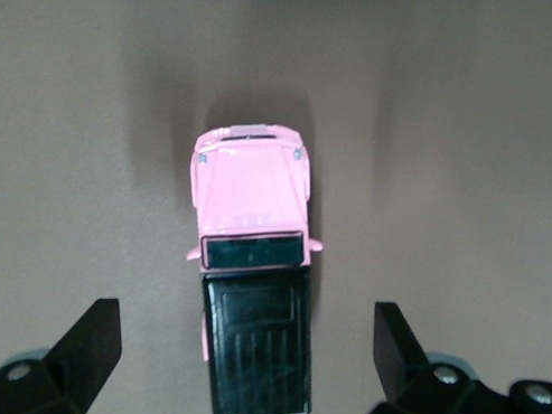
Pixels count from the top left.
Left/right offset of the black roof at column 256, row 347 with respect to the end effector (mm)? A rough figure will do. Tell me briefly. Looks like 2 millimeters right.
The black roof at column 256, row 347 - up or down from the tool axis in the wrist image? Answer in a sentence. The gripper should go down.
